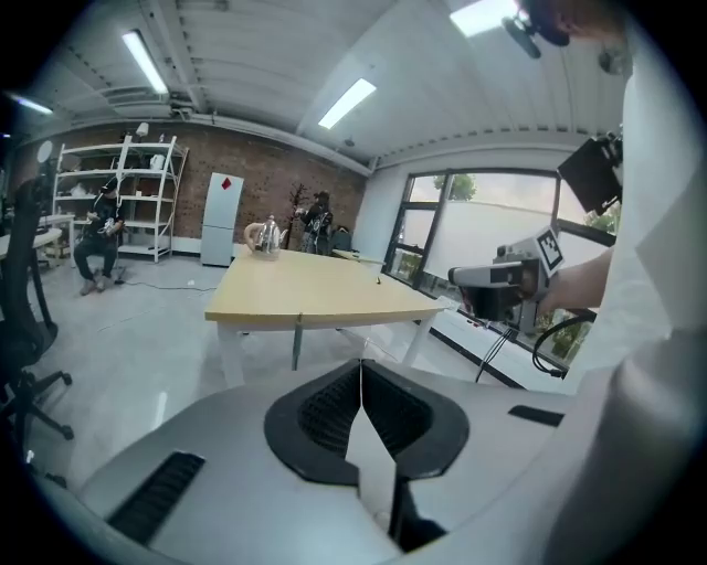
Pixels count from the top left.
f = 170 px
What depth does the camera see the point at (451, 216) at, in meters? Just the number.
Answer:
2.311
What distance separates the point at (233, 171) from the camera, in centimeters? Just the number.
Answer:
225.7
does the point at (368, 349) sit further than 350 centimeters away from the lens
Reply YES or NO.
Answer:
NO.
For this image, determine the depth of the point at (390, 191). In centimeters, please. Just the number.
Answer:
303.4
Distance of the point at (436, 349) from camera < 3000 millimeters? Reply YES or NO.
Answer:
YES.
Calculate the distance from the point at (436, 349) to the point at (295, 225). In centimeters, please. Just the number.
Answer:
318.5
